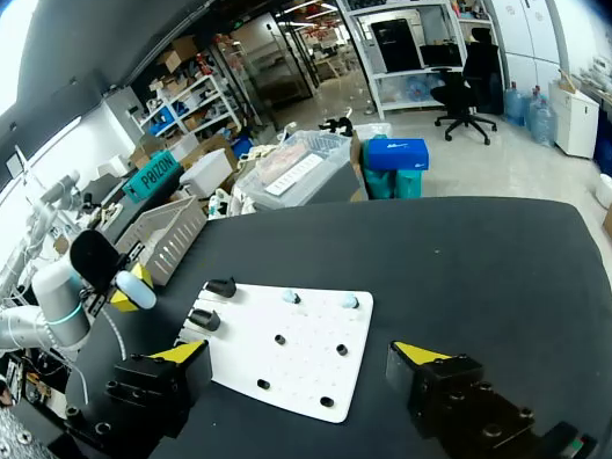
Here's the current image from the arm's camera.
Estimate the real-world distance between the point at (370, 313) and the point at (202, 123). About 4.11 meters.
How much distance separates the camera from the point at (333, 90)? The camera is 4.35 meters from the point at (333, 90).
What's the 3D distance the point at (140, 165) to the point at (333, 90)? About 3.75 meters apart.
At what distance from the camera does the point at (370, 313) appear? Its depth is about 0.27 meters.
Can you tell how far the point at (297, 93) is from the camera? 4.75 meters, roughly.
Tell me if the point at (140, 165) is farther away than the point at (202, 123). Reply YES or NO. NO
